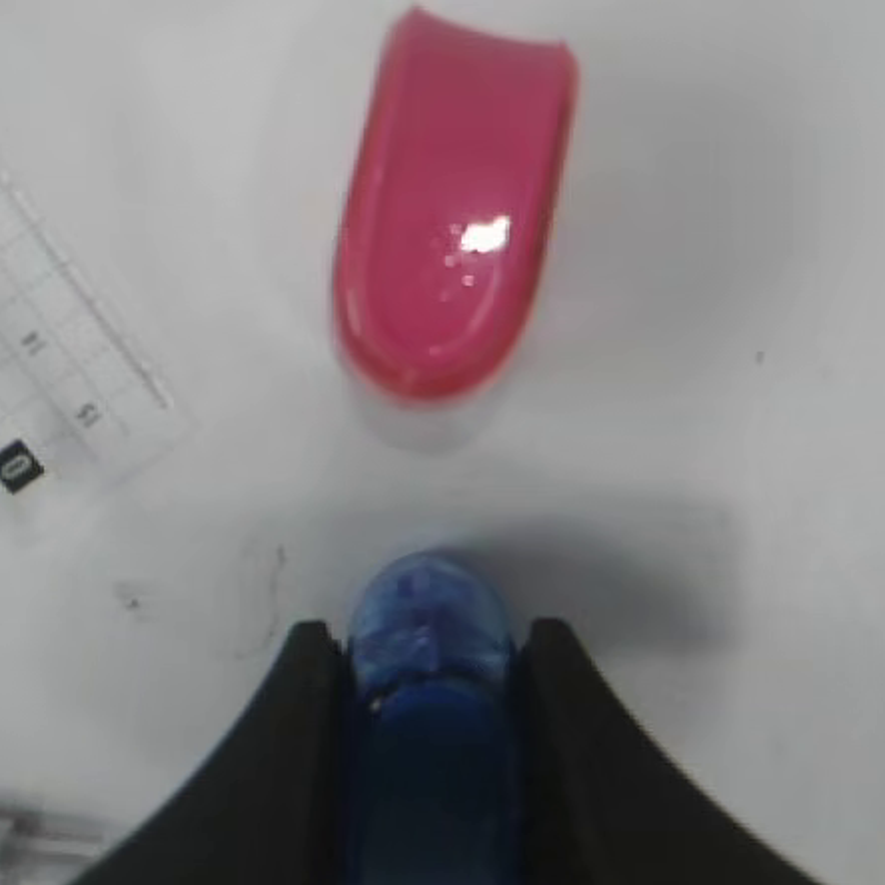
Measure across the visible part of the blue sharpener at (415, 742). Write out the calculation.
Physical size ≈ 1.7 cm
Opposite edges: (350, 741), (515, 745)
Apparent size = √((515 - 350)² + (745 - 741)²) = 165 px
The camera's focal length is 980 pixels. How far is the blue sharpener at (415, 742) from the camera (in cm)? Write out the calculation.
Distance = focal length × physical size / apparent size = 980 × 1.7 / 165 = 10.1 cm
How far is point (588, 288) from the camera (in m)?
0.12
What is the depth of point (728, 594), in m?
0.13
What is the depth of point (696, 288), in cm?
12.4
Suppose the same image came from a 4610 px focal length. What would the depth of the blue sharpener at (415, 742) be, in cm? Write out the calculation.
Distance = focal length × physical size / apparent size = 4610 × 1.7 / 165 = 47.5 cm
